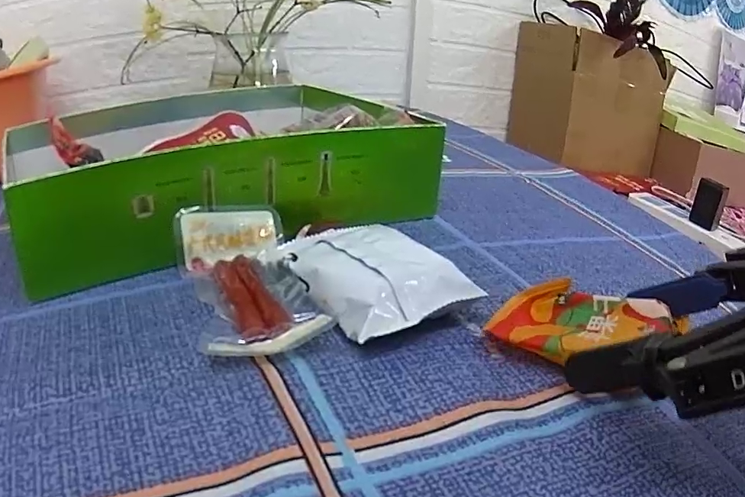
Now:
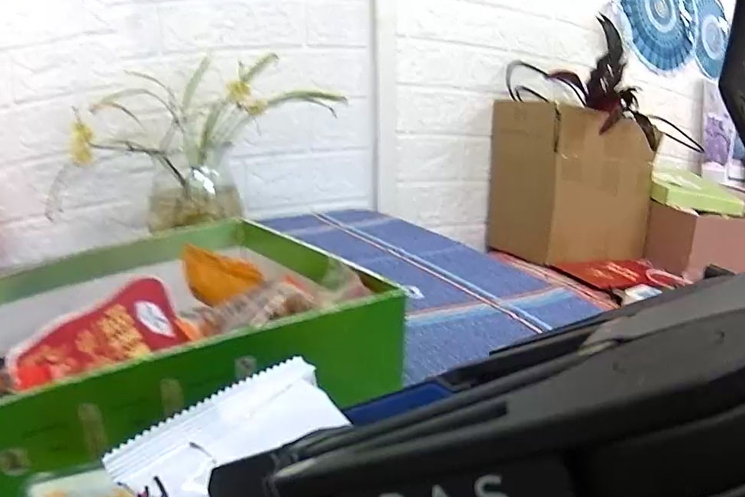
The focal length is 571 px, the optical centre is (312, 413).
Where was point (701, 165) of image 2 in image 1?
[714, 106]
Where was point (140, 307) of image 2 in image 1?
[232, 127]
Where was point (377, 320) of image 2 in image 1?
[423, 144]
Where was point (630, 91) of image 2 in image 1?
[647, 25]
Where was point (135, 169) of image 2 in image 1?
[193, 52]
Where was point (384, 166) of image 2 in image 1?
[417, 68]
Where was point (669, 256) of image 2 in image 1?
[674, 177]
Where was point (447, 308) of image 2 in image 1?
[471, 170]
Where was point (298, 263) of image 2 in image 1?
hidden
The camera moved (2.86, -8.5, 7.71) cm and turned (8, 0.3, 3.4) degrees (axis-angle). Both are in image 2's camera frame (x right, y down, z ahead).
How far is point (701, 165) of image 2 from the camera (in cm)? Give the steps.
Match in image 1: (714, 106)
Lens distortion: too large to triangulate
Estimated depth ≈ 101.6 cm
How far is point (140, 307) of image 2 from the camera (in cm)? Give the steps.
Match in image 1: (232, 127)
Lens distortion: too large to triangulate
Estimated depth ≈ 31.0 cm
